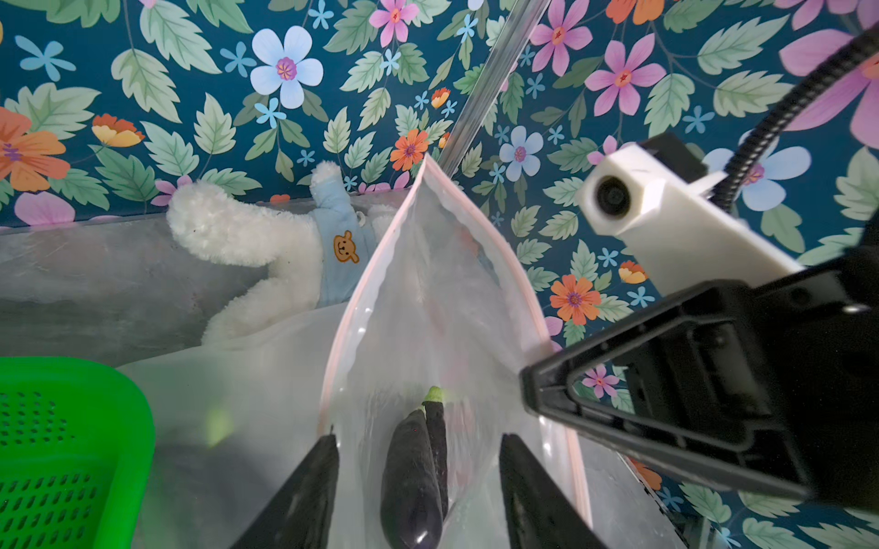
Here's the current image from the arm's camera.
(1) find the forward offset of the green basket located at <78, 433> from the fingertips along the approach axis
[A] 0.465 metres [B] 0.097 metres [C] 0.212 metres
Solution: B
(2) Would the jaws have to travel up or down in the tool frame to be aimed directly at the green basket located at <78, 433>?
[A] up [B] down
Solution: B
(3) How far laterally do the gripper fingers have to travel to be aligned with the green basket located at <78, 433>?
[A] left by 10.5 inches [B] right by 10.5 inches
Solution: A
